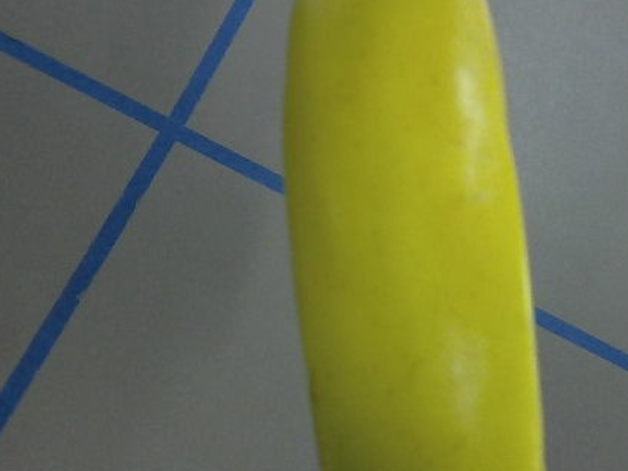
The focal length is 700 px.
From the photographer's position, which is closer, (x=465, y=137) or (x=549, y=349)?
(x=465, y=137)

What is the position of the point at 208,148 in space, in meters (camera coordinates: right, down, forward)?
(-0.060, -0.049, 0.406)

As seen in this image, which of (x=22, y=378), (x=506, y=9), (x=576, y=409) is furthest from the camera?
(x=506, y=9)

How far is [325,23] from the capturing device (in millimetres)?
116

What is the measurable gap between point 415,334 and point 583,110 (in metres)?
0.415

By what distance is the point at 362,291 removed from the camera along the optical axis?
10.8cm

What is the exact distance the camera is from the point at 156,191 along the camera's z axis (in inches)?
15.52

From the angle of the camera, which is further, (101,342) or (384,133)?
(101,342)

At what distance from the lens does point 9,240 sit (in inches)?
14.67

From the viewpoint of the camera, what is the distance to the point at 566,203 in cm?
45.0

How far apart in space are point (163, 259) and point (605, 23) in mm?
352

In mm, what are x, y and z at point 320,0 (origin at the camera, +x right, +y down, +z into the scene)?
(1, -40, 118)

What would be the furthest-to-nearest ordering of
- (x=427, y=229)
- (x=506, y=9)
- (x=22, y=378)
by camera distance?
(x=506, y=9) → (x=22, y=378) → (x=427, y=229)

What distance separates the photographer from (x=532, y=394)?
0.373 ft

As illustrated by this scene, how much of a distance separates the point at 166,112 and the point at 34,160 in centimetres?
7.4

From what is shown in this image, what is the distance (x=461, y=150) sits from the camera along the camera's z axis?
0.107 meters

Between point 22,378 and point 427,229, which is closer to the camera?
point 427,229

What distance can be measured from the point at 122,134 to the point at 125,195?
0.035m

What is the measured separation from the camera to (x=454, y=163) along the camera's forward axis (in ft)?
0.348

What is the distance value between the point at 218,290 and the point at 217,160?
0.074m

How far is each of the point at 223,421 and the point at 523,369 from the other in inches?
11.21

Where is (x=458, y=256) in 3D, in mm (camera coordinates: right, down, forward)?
(22, 3, 105)

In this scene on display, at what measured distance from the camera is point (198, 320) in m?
0.383
